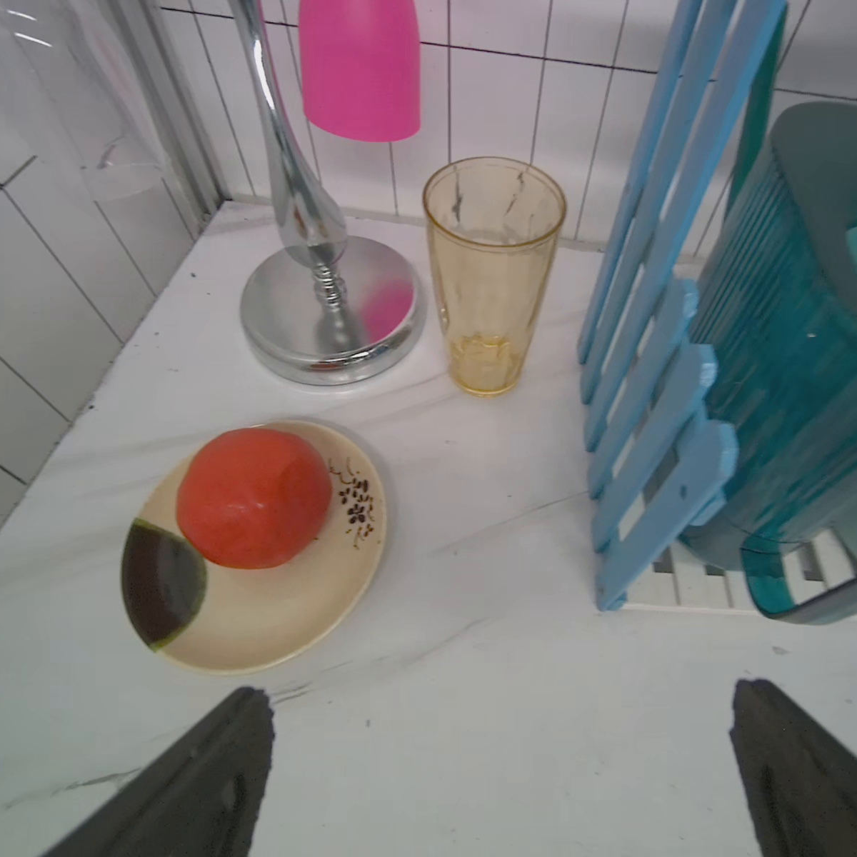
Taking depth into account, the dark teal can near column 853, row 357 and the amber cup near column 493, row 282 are 17.1 cm apart.
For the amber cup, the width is 7.1 cm.
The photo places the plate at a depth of 27.9 cm.
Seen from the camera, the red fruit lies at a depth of 25.0 cm.
